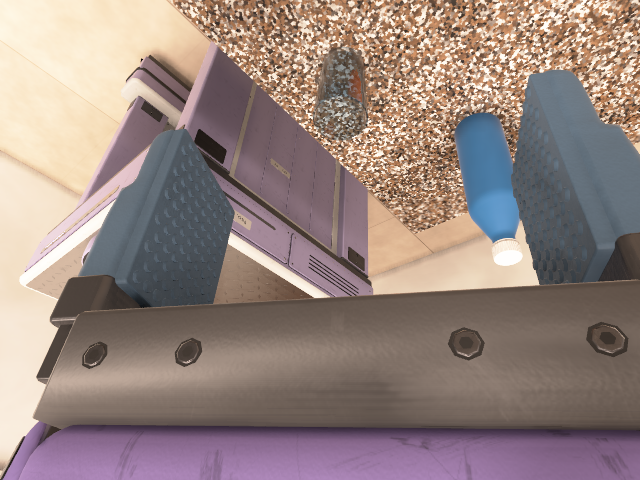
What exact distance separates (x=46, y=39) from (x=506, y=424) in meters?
1.95

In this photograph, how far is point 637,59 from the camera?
0.58 metres

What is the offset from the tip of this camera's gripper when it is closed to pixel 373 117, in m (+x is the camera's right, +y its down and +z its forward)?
(0.075, -0.169, 0.556)

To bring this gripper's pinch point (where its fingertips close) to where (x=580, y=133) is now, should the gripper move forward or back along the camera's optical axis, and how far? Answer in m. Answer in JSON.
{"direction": "back", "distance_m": 0.041}

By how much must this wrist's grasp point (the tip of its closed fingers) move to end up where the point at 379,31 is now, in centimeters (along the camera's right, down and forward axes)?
(6.9, -25.2, 44.6)

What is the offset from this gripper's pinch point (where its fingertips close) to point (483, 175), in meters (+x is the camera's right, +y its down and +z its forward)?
(0.212, -0.063, 0.460)

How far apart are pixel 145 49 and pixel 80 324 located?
173.5cm

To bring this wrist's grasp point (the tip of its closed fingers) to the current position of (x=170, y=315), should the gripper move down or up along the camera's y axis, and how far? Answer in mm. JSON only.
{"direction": "down", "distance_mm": 38}

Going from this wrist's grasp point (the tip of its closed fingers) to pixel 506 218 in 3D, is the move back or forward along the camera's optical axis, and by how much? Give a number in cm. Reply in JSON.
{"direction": "forward", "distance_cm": 42.5}

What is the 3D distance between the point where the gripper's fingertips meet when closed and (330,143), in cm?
62.0

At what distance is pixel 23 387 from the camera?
1.75m

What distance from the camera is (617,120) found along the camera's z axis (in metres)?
0.66

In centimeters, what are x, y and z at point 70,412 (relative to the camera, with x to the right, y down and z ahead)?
(-4.0, 2.7, 6.9)

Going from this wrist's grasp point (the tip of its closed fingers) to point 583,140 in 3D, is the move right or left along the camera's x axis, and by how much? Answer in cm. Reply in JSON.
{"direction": "right", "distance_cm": 4.3}

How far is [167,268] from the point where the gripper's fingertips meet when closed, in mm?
62

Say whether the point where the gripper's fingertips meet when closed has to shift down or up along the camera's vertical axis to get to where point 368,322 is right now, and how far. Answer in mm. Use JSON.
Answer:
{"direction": "down", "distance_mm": 38}

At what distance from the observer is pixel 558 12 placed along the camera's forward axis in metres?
0.54

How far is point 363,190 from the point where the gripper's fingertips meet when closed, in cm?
125.4

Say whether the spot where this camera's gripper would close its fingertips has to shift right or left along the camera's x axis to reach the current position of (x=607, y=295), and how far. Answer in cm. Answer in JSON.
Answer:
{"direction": "right", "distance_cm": 3.0}

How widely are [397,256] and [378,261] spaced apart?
0.12 metres
